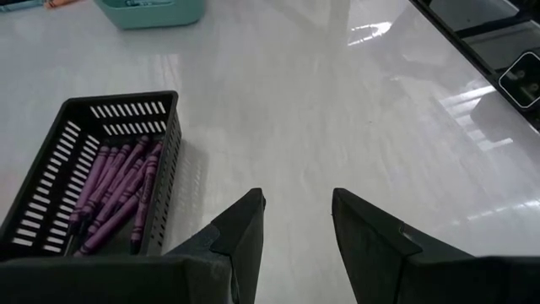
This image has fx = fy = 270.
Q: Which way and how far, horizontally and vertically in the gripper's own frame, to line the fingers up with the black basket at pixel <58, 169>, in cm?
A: left by 20.6 and down by 4.2
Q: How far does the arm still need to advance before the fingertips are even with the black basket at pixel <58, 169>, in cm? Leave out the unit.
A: 13.0
